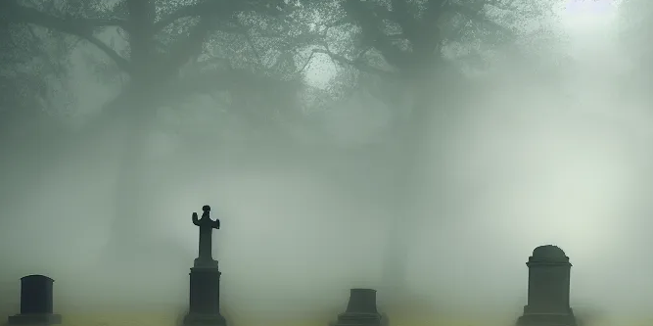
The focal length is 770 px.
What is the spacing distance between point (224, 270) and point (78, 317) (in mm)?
10602

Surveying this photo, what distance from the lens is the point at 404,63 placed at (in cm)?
2744

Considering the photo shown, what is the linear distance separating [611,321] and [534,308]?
6.90 ft

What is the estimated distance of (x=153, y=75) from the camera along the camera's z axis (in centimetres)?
2922

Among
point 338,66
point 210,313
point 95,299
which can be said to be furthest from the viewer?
point 338,66

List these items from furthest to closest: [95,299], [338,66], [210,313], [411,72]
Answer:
[338,66] → [411,72] → [95,299] → [210,313]

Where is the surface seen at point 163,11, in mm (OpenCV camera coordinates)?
(-5988, -5624, 29092)

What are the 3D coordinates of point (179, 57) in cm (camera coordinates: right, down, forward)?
(-546, -396, 2936)

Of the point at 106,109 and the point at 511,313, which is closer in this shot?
the point at 511,313

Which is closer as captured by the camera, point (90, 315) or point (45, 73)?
point (90, 315)

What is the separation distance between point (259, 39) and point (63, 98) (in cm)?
932

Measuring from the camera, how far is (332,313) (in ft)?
65.2

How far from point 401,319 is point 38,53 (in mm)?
19929

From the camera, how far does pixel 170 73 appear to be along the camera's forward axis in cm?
2952

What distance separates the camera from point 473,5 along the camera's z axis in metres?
27.9

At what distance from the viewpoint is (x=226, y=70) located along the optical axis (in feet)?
101

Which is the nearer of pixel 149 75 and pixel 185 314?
pixel 185 314

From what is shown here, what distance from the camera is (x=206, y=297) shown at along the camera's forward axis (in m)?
17.2

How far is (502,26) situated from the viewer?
93.6ft

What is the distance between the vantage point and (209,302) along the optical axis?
56.3ft

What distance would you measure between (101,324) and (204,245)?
277 centimetres

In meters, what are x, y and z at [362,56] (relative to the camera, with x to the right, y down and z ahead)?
(1.41, -4.13, 29.84)

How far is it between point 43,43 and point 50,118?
331cm
